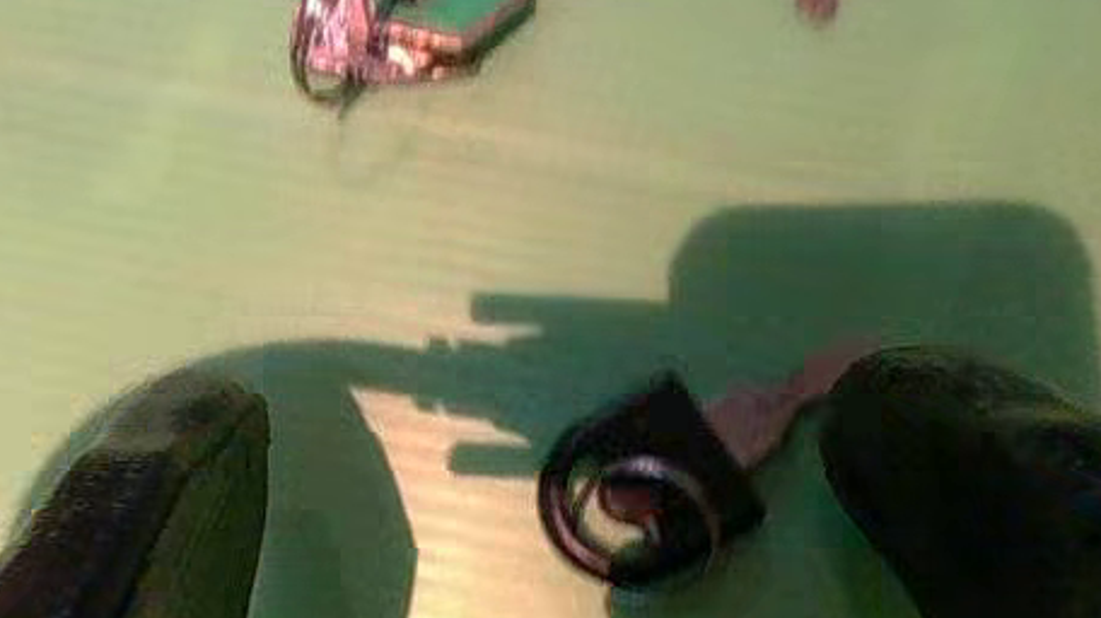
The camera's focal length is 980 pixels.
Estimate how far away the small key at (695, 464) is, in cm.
11.0
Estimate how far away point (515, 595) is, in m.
0.11
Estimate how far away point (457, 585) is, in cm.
10.8
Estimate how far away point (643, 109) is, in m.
0.12
